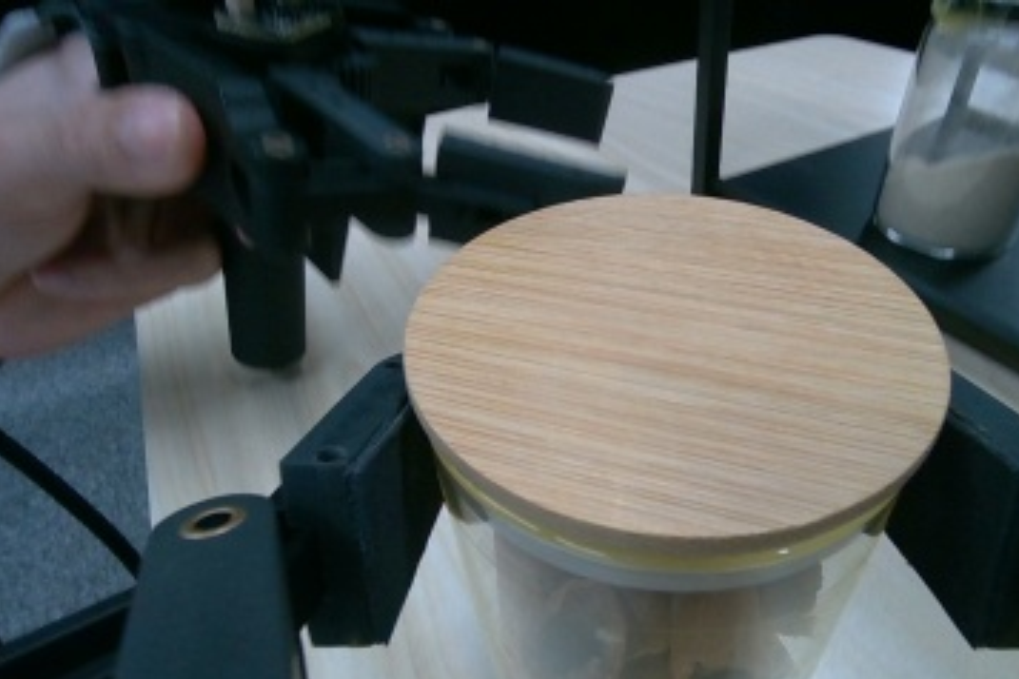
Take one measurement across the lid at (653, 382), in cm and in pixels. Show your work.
Actual span: about 6.7 cm
Opposite edges: (409, 382), (949, 382)
Apparent span = 949 - 409 = 540 px
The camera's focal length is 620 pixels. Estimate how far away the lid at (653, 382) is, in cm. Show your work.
Distance from the camera = focal length * actual span / apparent span = 620 * 6.7 / 540 = 7.7 cm
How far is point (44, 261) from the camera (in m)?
0.190
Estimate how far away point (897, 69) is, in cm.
59.1
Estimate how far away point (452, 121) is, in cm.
48.5
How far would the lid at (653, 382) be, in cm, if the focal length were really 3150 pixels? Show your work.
Distance from the camera = focal length * actual span / apparent span = 3150 * 6.7 / 540 = 39.1 cm
